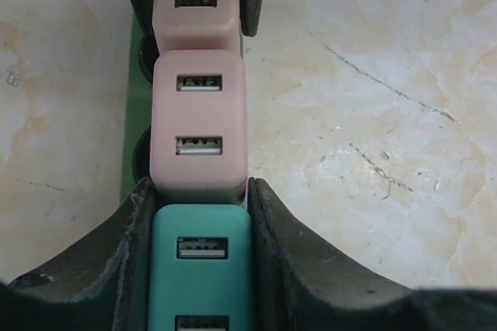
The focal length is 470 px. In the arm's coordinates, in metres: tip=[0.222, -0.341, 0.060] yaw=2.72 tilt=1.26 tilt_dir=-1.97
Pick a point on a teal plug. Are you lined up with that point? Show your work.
Teal plug: pixel (202, 288)
Where the gripper would land if lowered vertically: (204, 192)
Offset right in the image ≈ 0.002 m
Offset up in the image ≈ -0.031 m
Image right, in the arm's axes = (cos(yaw), sin(yaw)) = (cos(2.72), sin(2.72)) = (-0.912, 0.409)
Image up, in the arm's axes = (-sin(yaw), cos(yaw)) = (-0.409, -0.912)
Move = offset right × image right + offset up × image up = 0.002 × (-0.912, 0.409) + (-0.031) × (-0.409, -0.912) = (0.011, 0.029) m
Target = tip + move = (0.222, -0.341) + (0.011, 0.029) = (0.233, -0.312) m
Length of the move = √(0.011² + 0.029²) = 0.031 m
Lined up (within 0.02 m)? 0.031 ≥ 0.02, so no
